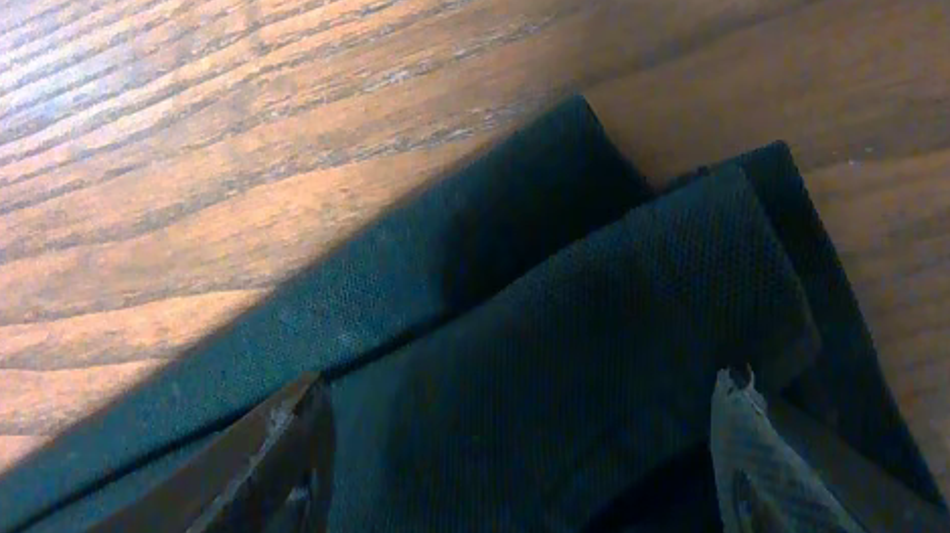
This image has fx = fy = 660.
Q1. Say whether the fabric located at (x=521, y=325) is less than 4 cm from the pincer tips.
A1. yes

